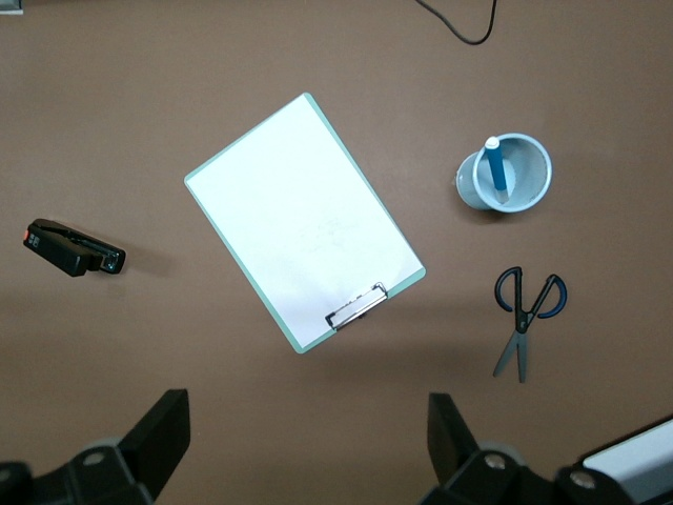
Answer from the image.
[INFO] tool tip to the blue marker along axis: 12.2 in
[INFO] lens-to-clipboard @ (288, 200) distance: 23.0 in
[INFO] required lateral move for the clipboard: left
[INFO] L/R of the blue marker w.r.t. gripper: right
